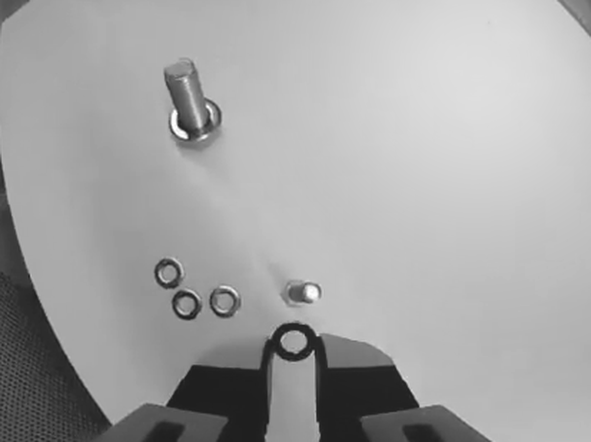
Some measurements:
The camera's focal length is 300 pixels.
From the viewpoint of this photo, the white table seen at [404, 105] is 22.9 centimetres away.
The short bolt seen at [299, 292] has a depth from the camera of 18.0 centimetres.
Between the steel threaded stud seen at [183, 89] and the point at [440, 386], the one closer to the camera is the steel threaded stud seen at [183, 89].
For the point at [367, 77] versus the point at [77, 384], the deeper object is the point at [367, 77].
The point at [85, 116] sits 19.7 centimetres from the camera.
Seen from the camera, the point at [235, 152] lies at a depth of 20.2 centimetres.
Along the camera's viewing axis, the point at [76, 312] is 16.1 centimetres out.
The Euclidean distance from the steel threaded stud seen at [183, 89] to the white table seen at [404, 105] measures 17.5 centimetres.
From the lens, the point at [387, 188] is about 20.8 centimetres away.
